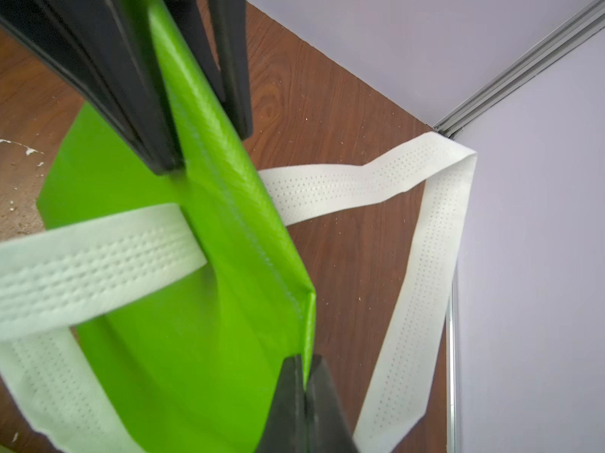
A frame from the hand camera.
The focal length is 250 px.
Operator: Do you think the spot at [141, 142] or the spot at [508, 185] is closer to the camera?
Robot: the spot at [141, 142]
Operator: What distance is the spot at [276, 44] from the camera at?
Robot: 46 centimeters
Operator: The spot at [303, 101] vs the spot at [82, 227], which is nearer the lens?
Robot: the spot at [82, 227]
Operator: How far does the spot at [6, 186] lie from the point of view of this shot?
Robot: 23 centimeters
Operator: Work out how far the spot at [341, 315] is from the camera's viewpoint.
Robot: 35 centimeters
